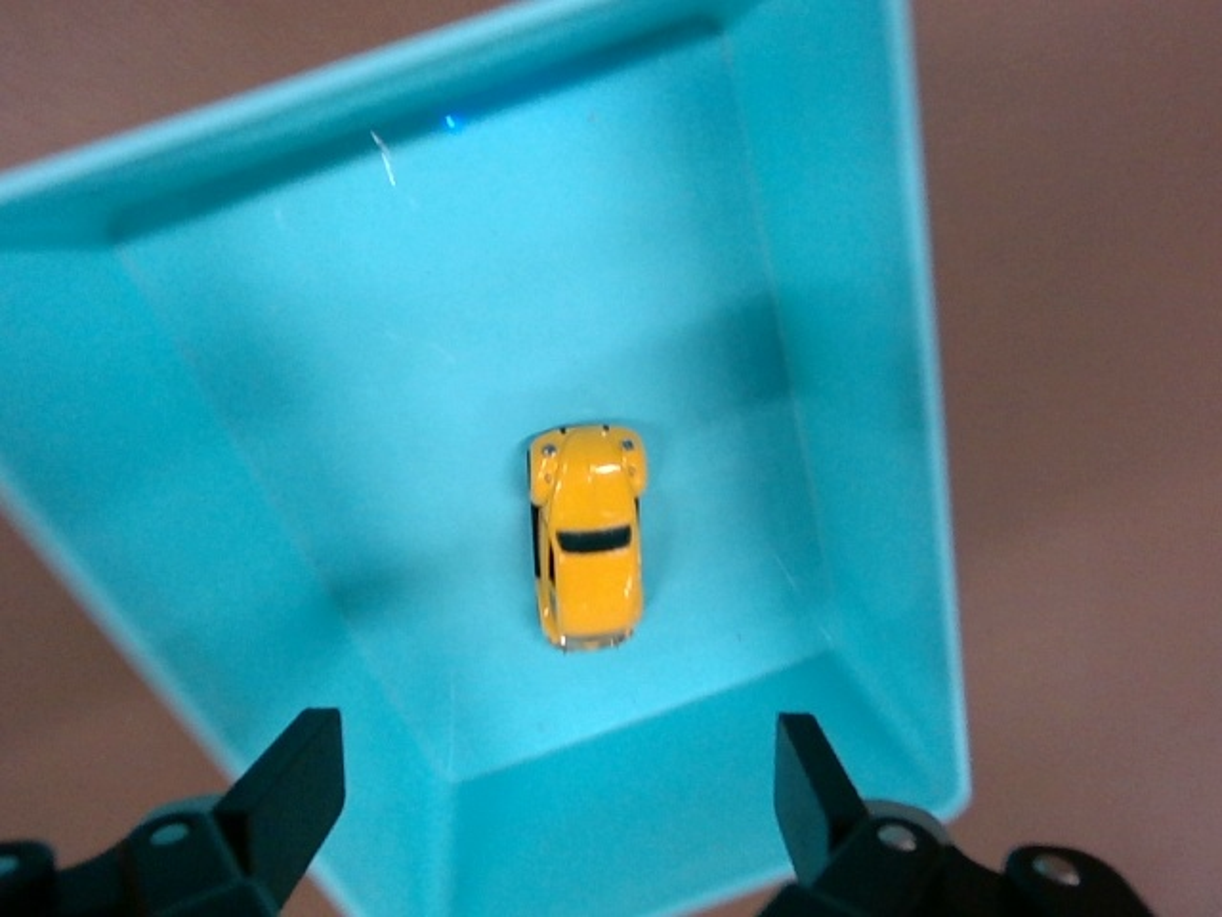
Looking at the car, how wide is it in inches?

1.7 in

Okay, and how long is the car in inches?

4.0 in

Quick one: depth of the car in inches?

11.7 in

